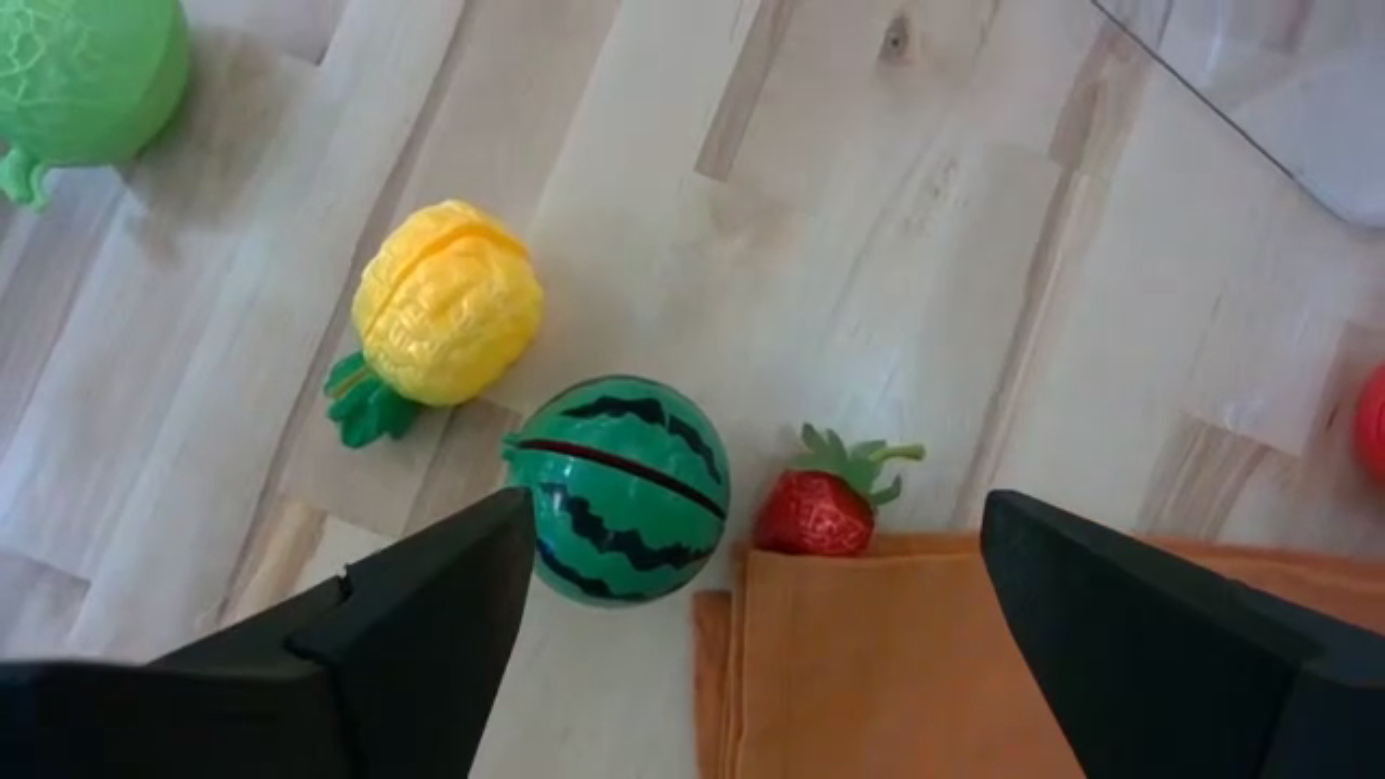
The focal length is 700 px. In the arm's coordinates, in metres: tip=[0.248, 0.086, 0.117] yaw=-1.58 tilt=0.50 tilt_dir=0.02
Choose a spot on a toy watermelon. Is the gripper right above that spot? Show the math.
Toy watermelon: pixel (617, 455)
Spot straight below the gripper: (737, 509)
Offset right in the image ≈ -0.032 m
Offset up in the image ≈ 0.014 m
Image right, in the arm's axes = (cos(yaw), sin(yaw)) = (cos(-1.58), sin(-1.58)) = (-0.009, -1.000)
Image up, in the arm's axes = (-sin(yaw), cos(yaw)) = (1.000, -0.009)
Move = offset right × image right + offset up × image up = -0.032 × (-0.009, -1.000) + 0.014 × (1.000, -0.009) = (0.014, 0.032) m
Target = tip + move = (0.248, 0.086) + (0.014, 0.032) = (0.262, 0.118) m
Distance to move = √(0.014² + 0.032²) = 0.035 m
Lined up (within 0.02 m)? 0.035 ≥ 0.02, so no
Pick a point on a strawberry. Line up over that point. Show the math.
Strawberry: pixel (814, 520)
Spot straight below the gripper: (737, 509)
Offset right in the image ≈ 0.020 m
Offset up in the image ≈ -0.003 m
Image right, in the arm's axes = (cos(yaw), sin(yaw)) = (cos(-1.58), sin(-1.58)) = (-0.009, -1.000)
Image up, in the arm's axes = (-sin(yaw), cos(yaw)) = (1.000, -0.009)
Move = offset right × image right + offset up × image up = 0.020 × (-0.009, -1.000) + (-0.003) × (1.000, -0.009) = (-0.003, -0.020) m
Target = tip + move = (0.248, 0.086) + (-0.003, -0.020) = (0.245, 0.066) m
Distance to move = √((-0.003)² + (-0.020)²) = 0.02022 m
Already lined up (within 0.02 m)? 0.02022 ≥ 0.02, so no
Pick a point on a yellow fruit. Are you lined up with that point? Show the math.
Yellow fruit: pixel (449, 295)
Spot straight below the gripper: (737, 509)
Offset right in the image ≈ -0.079 m
Offset up in the image ≈ 0.056 m
Image right, in the arm's axes = (cos(yaw), sin(yaw)) = (cos(-1.58), sin(-1.58)) = (-0.009, -1.000)
Image up, in the arm's axes = (-sin(yaw), cos(yaw)) = (1.000, -0.009)
Move = offset right × image right + offset up × image up = -0.079 × (-0.009, -1.000) + 0.056 × (1.000, -0.009) = (0.057, 0.078) m
Target = tip + move = (0.248, 0.086) + (0.057, 0.078) = (0.305, 0.164) m
Distance to move = √(0.057² + 0.078²) = 0.097 m
Lined up (within 0.02 m)? 0.097 ≥ 0.02, so no
